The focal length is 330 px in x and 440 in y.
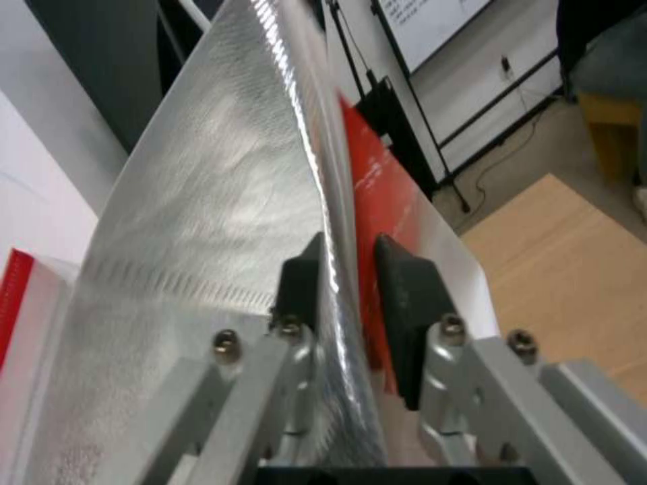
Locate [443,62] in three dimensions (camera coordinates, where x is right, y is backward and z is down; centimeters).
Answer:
(87.6, -242.4, -102.4)

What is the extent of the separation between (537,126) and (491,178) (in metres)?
0.467

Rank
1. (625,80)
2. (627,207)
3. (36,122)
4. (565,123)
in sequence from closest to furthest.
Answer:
(36,122)
(625,80)
(627,207)
(565,123)

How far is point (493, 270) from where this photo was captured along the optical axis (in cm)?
54.0

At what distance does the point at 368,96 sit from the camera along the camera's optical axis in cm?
237.7

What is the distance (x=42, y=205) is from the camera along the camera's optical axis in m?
0.779

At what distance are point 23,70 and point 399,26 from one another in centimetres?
194.4

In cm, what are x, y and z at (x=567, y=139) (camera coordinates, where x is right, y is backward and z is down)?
(151.6, -203.5, -49.8)

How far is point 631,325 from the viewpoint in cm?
34.2

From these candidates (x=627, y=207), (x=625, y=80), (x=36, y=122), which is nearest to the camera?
(x=36, y=122)

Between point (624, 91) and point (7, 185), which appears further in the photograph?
point (624, 91)

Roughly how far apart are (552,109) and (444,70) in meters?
0.833

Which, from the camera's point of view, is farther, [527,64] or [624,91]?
[527,64]

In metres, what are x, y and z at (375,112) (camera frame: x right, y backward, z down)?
(0.372, -2.453, -0.746)

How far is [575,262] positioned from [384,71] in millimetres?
2170

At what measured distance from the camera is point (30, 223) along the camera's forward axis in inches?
31.56

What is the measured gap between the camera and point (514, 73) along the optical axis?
7.925 ft

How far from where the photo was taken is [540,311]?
0.427m

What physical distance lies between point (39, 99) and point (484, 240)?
3.407 feet

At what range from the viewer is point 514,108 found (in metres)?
2.469

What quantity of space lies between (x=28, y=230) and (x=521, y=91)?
2.851 metres

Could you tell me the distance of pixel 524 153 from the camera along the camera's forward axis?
7.406 ft
